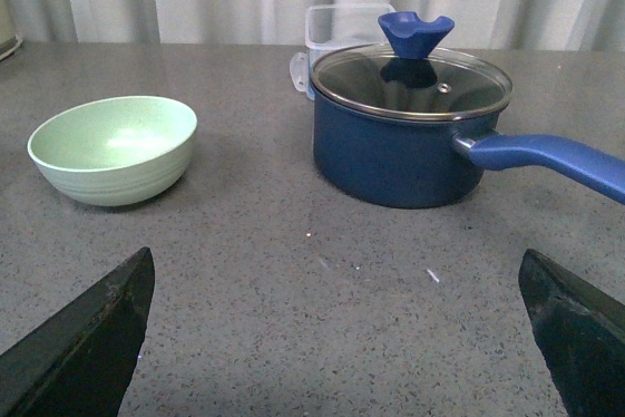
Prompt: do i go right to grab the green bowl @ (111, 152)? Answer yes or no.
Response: No

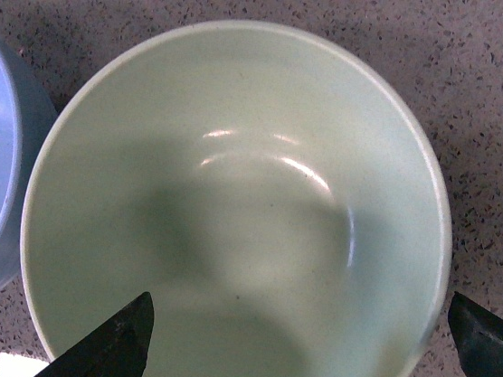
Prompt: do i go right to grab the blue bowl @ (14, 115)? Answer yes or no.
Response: No

